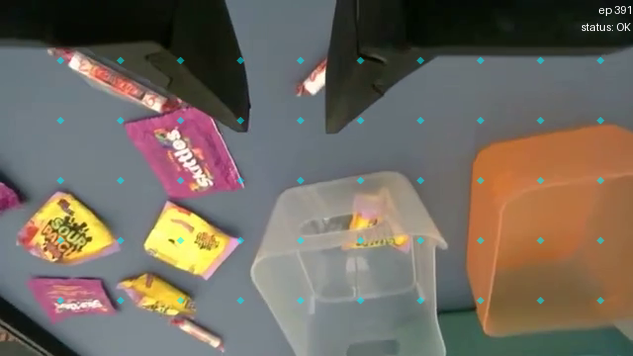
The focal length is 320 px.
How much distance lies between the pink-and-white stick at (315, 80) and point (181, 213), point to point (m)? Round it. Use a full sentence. The vector from the pink-and-white stick at (315, 80) to point (181, 213) has a length of 0.18 meters.
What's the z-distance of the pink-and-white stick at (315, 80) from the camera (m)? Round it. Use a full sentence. As far as I can tell, the pink-and-white stick at (315, 80) is 0.22 meters from the camera.
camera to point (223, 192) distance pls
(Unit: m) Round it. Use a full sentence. The camera is separated from point (223, 192) by 0.29 meters.
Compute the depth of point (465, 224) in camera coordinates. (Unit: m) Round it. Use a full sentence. In camera coordinates, point (465, 224) has a depth of 0.31 meters.
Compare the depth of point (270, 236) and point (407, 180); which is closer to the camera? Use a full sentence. Between point (407, 180) and point (270, 236), the nearer to the camera turns out to be point (270, 236).
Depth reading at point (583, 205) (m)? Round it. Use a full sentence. The depth of point (583, 205) is 0.29 meters.
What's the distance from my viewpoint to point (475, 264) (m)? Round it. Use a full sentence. As far as I can tell, point (475, 264) is 0.30 meters from the camera.
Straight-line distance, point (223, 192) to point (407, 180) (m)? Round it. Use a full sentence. Measured in 3D, the distance from point (223, 192) to point (407, 180) is 0.16 meters.
